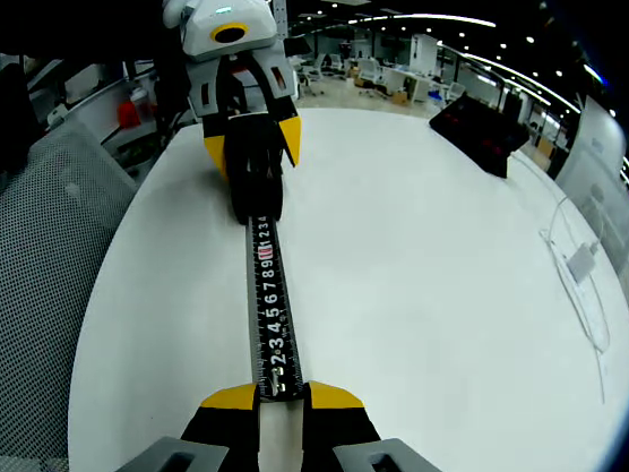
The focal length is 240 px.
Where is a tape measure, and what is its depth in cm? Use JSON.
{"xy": [277, 372], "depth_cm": 11.9}
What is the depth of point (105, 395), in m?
0.114
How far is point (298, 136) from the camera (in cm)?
19.7
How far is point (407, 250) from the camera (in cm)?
17.6
